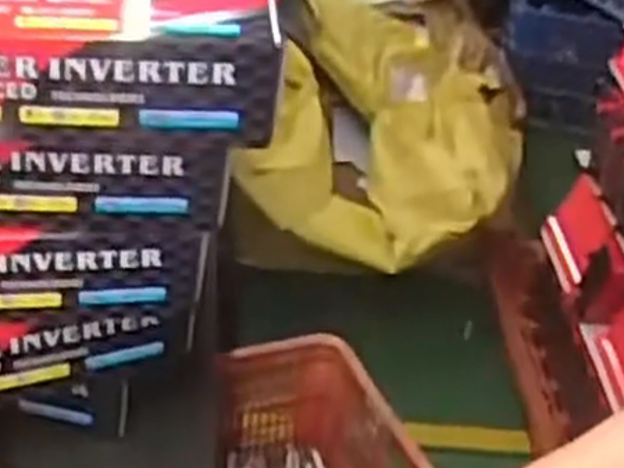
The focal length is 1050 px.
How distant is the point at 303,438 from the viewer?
1690mm

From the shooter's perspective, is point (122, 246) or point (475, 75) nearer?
point (122, 246)

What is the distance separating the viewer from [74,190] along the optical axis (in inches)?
27.75

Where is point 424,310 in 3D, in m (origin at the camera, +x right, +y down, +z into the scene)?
(0.209, 0.145, 2.119)

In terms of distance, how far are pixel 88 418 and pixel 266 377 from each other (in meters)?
0.77

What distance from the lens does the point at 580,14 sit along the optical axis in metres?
2.62

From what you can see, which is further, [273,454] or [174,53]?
[273,454]

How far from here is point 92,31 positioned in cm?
64.1

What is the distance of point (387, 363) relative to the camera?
2070 millimetres

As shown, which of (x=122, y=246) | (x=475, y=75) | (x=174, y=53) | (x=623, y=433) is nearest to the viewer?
(x=623, y=433)

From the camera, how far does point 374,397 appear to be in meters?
1.53

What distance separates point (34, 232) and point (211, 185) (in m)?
0.13

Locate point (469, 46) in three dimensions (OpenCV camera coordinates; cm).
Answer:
(33.5, -41.3, 237.9)

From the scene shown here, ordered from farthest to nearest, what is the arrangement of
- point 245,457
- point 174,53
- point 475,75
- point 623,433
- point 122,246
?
point 475,75 > point 245,457 > point 122,246 > point 174,53 > point 623,433

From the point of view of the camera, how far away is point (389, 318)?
6.874 feet

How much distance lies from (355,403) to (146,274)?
3.205 feet

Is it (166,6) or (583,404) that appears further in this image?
(583,404)

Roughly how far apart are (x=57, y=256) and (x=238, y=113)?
17.0 centimetres

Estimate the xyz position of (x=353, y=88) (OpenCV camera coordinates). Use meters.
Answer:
(0.081, -0.300, 2.190)

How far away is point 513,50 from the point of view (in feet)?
8.80

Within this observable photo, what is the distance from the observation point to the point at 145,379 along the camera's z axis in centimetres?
86.9

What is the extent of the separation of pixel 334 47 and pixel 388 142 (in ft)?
0.83

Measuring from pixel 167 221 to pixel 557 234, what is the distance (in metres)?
1.26
